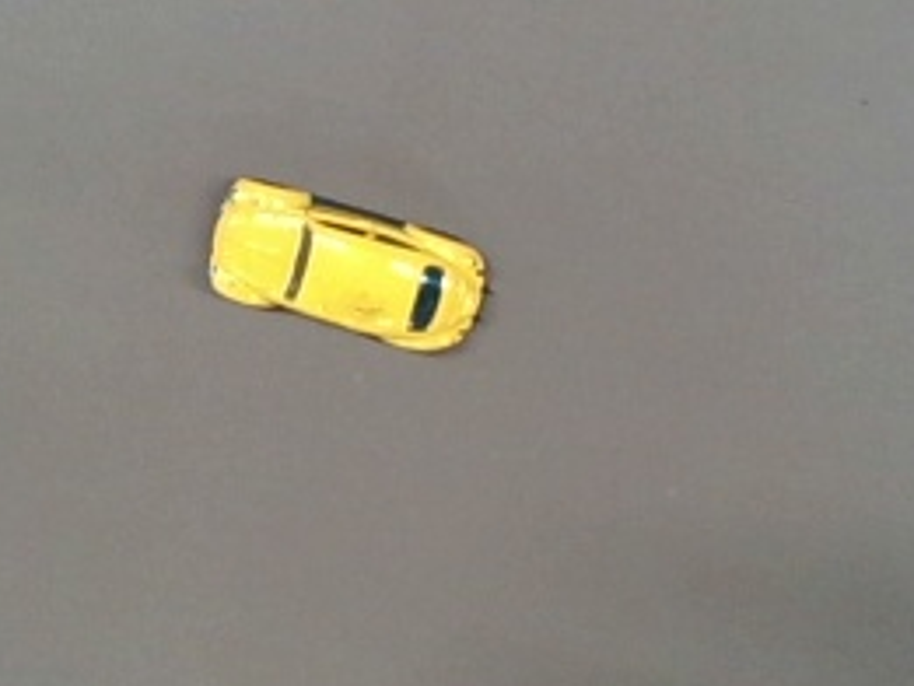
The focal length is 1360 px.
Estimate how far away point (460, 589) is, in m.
0.56
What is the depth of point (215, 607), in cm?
56.8
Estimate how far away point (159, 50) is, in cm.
53.7
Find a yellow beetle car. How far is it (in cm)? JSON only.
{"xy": [295, 250], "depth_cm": 51.8}
